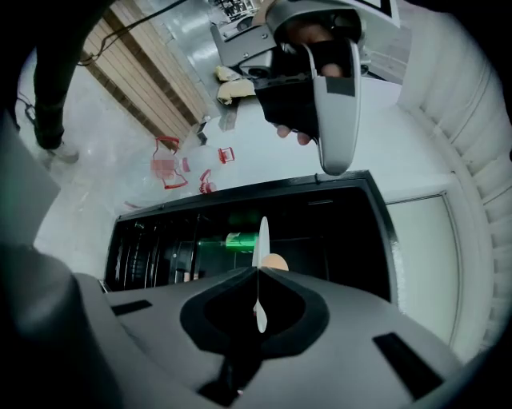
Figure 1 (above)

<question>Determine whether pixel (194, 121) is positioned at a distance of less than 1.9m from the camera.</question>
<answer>yes</answer>
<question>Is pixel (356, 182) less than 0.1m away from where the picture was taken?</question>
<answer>no</answer>
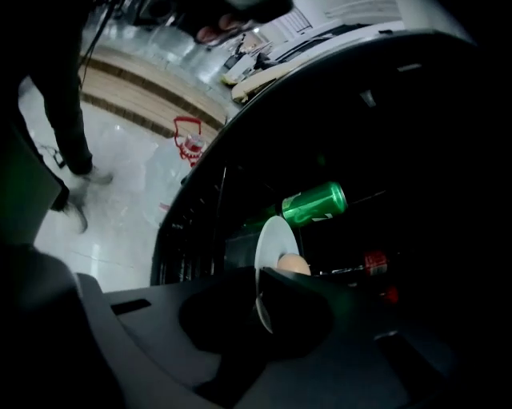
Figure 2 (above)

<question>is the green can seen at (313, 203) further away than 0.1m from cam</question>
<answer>yes</answer>
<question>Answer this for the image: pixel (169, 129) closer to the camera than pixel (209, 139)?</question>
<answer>yes</answer>
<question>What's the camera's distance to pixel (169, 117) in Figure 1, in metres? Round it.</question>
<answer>Roughly 0.73m from the viewpoint.</answer>
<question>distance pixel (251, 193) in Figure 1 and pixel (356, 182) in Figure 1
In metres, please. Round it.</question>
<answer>0.20m</answer>
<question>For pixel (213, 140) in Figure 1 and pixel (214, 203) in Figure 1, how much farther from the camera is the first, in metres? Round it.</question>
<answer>Estimated 0.93m.</answer>
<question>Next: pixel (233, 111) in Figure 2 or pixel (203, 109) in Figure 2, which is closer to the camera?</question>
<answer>The nearer one is pixel (203, 109) in Figure 2.</answer>
